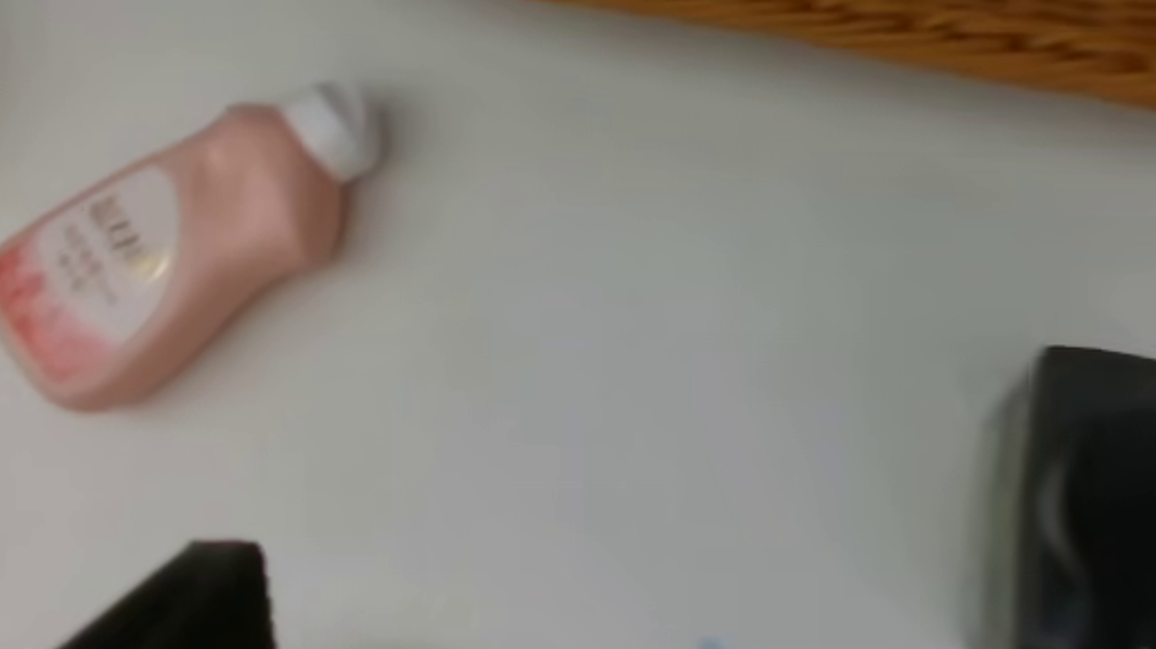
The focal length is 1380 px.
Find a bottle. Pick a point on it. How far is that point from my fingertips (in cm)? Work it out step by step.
Where the fingertips would meet: pixel (699, 596), depth: about 12.0 cm
Bottle: pixel (112, 291), depth: about 37.8 cm
Forward = object depth - fingertip depth = 37.8 - 12.0 = 25.8 cm
Right of the fingertips: about -15.4 cm
Down from the fingertips: about -1.9 cm
Total distance = sqrt(forward^2 + right^2 + down^2) = sqrt(25.8^2 + (-15.4)^2 + (-1.9)^2) = 30.1 cm
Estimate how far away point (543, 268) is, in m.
0.403
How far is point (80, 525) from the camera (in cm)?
38.6
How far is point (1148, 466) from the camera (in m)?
0.254
